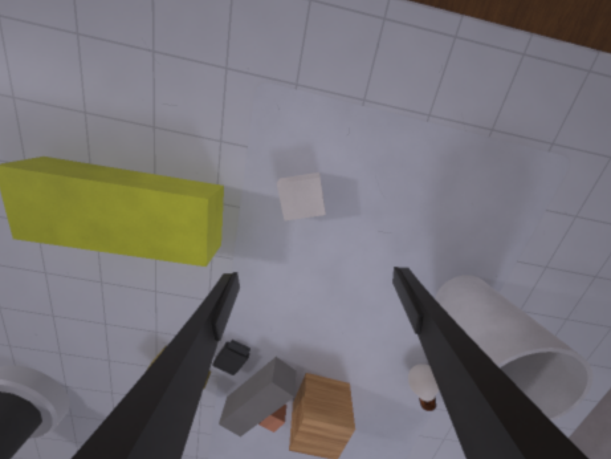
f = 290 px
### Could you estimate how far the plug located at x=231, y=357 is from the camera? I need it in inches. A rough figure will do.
About 11 in

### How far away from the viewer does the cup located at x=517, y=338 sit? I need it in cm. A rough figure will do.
About 18 cm

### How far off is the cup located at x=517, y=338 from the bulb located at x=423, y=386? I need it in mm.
About 131 mm

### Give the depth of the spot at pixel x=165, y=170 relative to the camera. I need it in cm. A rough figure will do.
About 23 cm

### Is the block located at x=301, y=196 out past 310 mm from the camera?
No

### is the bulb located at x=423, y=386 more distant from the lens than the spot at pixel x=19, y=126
Yes

